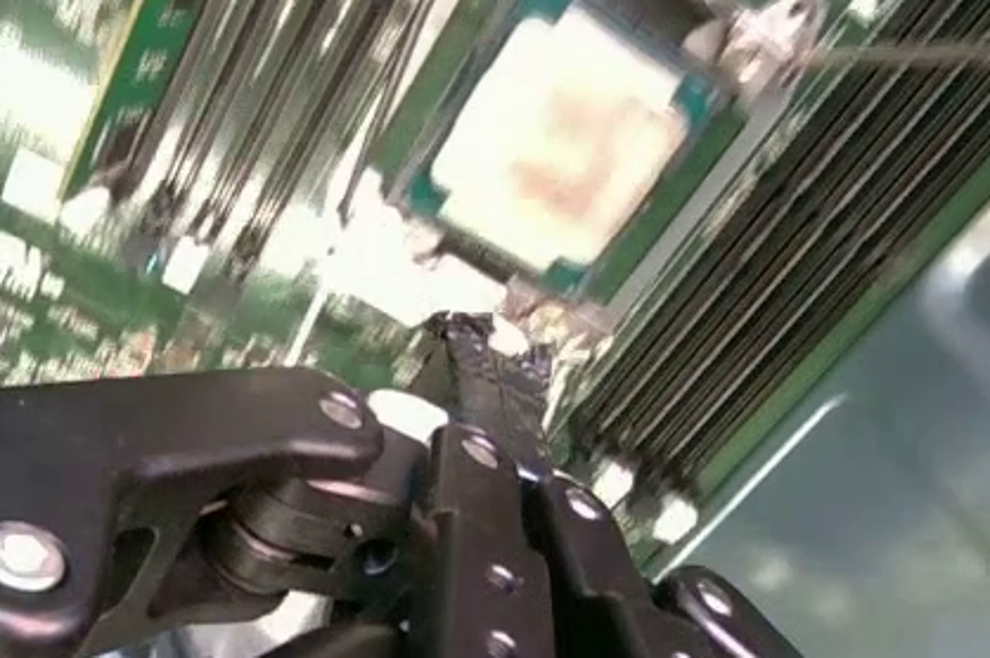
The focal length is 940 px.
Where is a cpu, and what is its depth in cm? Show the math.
Pixel: (574, 121)
Endpoints: (490, 242), (628, 44)
Apparent size = √((628 - 490)² + (242 - 44)²) = 241 px
Physical size ≈ 4.8 cm
Distance from the camera = focal length · physical size / apparent size = 940 · 4.8 / 241 = 18.7 cm
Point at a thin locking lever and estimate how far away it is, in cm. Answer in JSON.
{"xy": [972, 50], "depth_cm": 19.1}
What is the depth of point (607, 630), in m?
0.100
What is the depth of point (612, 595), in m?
0.104
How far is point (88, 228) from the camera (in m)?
0.217
